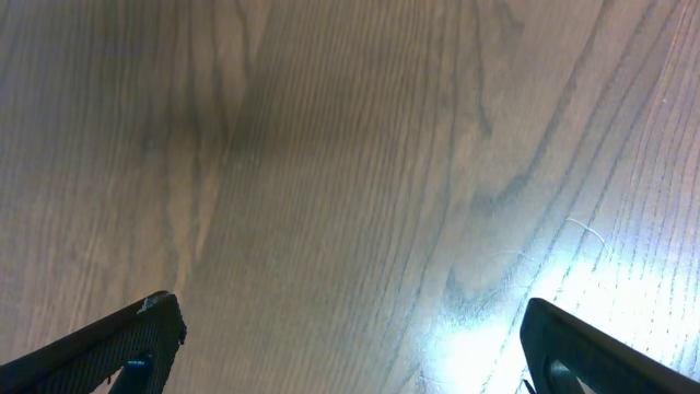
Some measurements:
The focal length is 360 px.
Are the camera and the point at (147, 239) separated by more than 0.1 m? yes
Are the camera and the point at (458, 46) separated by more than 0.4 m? no
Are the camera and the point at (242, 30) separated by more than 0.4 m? no
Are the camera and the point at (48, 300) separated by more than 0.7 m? no
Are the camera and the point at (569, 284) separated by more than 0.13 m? yes
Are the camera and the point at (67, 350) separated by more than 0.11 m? no
